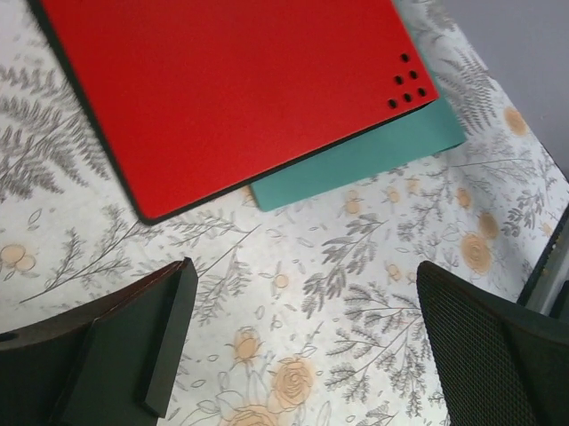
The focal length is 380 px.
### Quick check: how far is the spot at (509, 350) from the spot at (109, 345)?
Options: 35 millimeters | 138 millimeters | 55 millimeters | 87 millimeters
87 millimeters

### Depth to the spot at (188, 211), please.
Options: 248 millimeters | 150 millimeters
248 millimeters

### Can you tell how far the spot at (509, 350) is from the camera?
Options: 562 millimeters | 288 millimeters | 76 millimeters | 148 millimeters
76 millimeters

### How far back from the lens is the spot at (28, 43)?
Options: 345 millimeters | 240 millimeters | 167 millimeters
240 millimeters

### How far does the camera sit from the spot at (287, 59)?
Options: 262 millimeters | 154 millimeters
262 millimeters

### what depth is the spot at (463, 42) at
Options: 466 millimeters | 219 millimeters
466 millimeters

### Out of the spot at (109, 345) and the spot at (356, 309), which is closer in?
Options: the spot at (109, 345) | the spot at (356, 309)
the spot at (109, 345)

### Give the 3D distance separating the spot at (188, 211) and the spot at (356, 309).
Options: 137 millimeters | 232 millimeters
137 millimeters

